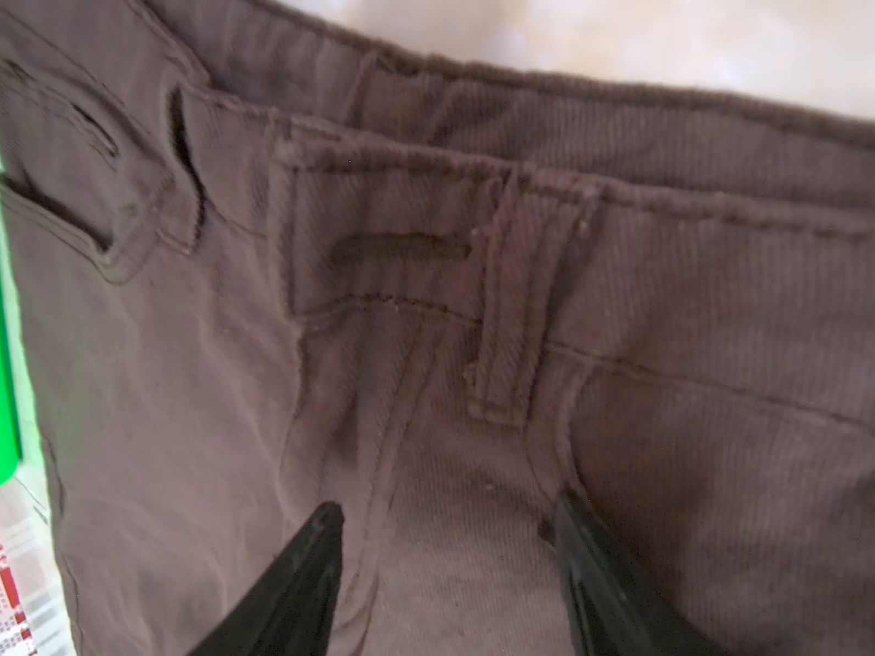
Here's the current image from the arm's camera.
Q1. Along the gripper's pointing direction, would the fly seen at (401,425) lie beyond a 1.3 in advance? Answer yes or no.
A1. No.

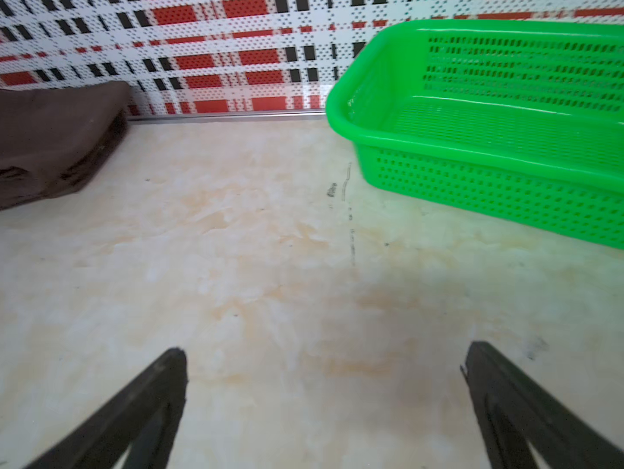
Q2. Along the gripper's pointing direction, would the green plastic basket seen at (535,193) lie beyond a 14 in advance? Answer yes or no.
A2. No.

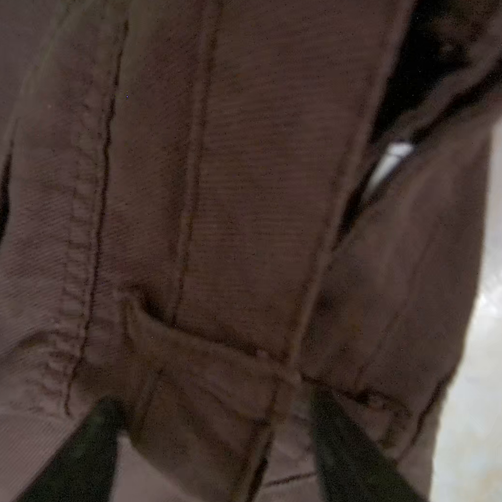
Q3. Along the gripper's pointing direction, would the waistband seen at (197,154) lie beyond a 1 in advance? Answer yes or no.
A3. No.

